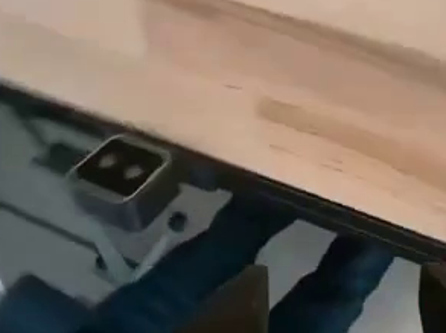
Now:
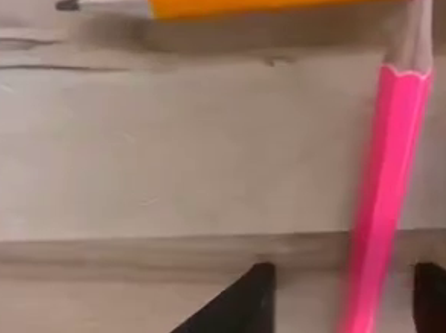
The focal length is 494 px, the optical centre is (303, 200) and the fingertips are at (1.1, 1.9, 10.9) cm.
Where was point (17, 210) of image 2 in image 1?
[401, 24]
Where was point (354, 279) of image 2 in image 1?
out of view
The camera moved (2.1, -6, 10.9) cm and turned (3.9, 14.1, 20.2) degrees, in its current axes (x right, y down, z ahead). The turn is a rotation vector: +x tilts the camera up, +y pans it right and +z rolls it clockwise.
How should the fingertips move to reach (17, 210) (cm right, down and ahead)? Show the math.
Same point in image 1: (401, 24)
Lens distortion: small
Corrected for the turn = (401, 24) rotated by (-3.9, -14.1, -20.2) degrees = (221, 60)
Parallax in x = 221 - 17 = 204 px
Pixels from centre = 221 - 303 = -82 px
Depth = (focal length * move right - pixels from centre * move ahead) / parallax = (494 * 2.1 - (-82) * 10.9) / 204 = (1037.4 - (-893.8)) / 204 = 1931.2 / 204 = 9.5 cm
Right of the camera = (x - centre x) * depth / focal length = (17 - 303) * 9.5 / 494 = -5.5 cm
Down from the camera = (y - centre y) * depth / focal length = (210 - 200) * 9.5 / 494 = 0.2 cm
From the fingertips = (right, down, depth) - fingertips = (-5.5, 0.2, 9.5) - (1.1, 1.9, 10.9) = (-6.6, -1.7, -1.4) cm
Between the fingers? no
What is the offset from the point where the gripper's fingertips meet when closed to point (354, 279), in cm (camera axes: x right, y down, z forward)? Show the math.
Same point in image 1: out of view, so can't triangulate
Depth by eye: about 9.9 cm
Right of the camera = (x - centre x) * depth / focal length = (354 - 303) * 9.9 / 494 = 1.0 cm
Down from the camera = (y - centre y) * depth / focal length = (279 - 200) * 9.9 / 494 = 1.6 cm
From the fingertips = (right, down, depth) - fingertips = (1.0, 1.6, 9.9) - (1.1, 1.9, 10.9) = (-0.1, -0.3, -1.0) cm
Between the fingers? yes
